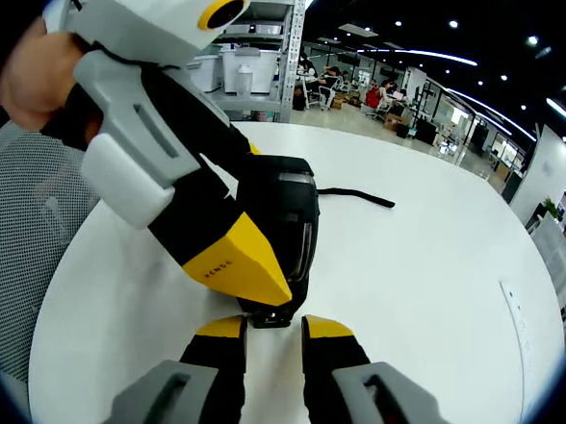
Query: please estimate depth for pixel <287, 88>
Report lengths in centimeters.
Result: Around 78.2 cm.
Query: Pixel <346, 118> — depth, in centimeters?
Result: Approximately 353.1 cm.
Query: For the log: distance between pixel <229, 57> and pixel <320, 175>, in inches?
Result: Just about 37.1 in.
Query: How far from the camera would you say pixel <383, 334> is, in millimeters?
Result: I'd say 118 mm.
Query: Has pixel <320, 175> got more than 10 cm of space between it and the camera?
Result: Yes
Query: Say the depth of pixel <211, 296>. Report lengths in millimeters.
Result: I'd estimate 130 mm.
